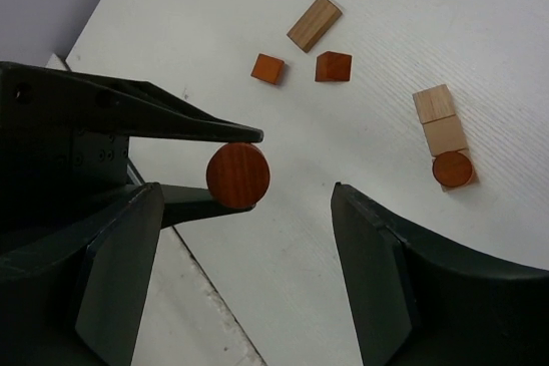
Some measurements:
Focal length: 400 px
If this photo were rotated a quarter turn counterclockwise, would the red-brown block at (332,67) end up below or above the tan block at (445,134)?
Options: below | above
below
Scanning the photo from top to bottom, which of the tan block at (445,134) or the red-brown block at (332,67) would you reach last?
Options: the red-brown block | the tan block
the tan block
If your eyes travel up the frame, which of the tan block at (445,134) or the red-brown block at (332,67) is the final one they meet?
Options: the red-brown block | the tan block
the red-brown block
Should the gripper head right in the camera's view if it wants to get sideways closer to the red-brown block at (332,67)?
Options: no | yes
yes
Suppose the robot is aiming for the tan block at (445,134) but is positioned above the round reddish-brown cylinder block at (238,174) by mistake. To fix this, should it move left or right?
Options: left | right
right
